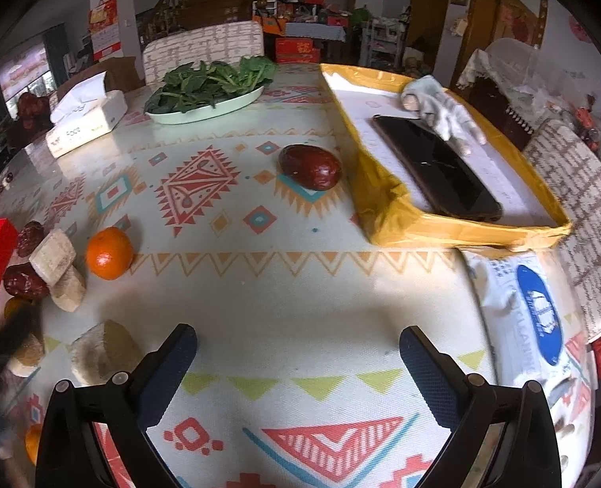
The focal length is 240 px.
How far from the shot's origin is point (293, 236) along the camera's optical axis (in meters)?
0.15

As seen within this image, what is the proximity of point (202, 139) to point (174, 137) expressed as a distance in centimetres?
4.3

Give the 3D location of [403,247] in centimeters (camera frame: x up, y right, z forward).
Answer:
(-0.2, 6.5, 14.5)

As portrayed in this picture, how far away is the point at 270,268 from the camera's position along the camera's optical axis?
0.440ft

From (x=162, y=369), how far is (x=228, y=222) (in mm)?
103

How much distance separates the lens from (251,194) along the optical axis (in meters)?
0.17

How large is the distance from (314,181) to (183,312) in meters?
0.11

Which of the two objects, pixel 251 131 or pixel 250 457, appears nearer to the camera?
pixel 250 457

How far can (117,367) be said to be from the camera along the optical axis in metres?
0.07

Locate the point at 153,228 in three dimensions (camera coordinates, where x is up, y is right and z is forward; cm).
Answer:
(1.2, -10.3, 14.9)

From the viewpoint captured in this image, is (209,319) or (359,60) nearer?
(209,319)

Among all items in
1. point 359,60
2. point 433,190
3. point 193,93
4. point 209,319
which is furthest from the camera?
point 359,60

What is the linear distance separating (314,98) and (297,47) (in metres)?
1.79

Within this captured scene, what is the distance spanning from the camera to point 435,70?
1926 millimetres

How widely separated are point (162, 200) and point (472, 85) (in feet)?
5.61

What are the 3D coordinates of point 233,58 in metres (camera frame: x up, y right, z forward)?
(0.596, -0.209, 0.589)

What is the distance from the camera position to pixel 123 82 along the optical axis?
52.9cm

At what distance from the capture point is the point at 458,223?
108mm

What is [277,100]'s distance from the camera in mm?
284

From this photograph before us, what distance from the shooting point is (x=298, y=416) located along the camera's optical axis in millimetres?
89

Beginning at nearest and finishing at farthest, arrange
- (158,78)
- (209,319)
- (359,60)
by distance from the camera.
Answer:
(209,319) → (158,78) → (359,60)

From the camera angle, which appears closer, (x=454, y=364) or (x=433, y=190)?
(x=454, y=364)

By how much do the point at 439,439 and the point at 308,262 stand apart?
125mm
